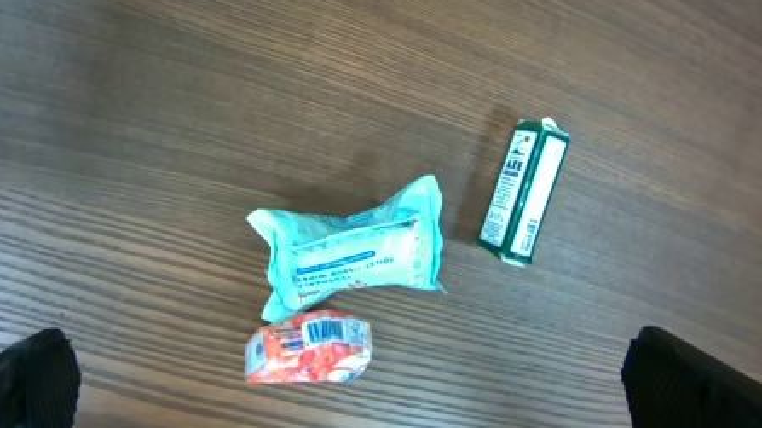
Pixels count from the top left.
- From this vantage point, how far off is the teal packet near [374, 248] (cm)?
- 33.6 cm
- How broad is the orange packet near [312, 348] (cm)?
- 4.0 cm
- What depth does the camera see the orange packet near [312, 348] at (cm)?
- 33.0 cm
